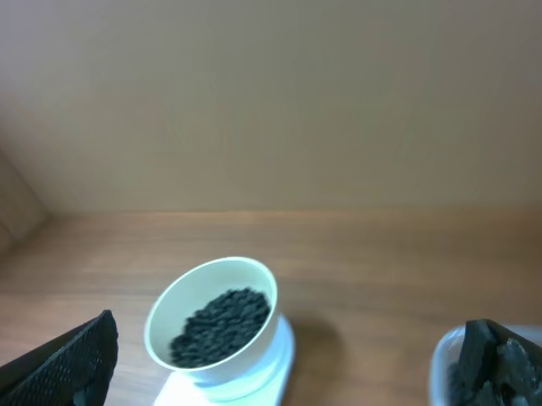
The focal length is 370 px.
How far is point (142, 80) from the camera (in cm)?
65.4
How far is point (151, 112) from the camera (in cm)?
69.4
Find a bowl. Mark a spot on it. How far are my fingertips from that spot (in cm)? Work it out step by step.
Where the fingertips would meet: pixel (294, 336), depth: about 9.5 cm
Bowl: pixel (235, 272), depth: about 51.7 cm
Ahead = object depth - fingertip depth = 51.7 - 9.5 = 42.2 cm
Right of the fingertips: about -8.4 cm
Down from the fingertips: about 6.4 cm
Straight-line distance = sqrt(ahead^2 + right^2 + down^2) = sqrt(42.2^2 + (-8.4)^2 + 6.4^2) = 43.5 cm
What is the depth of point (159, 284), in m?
0.666
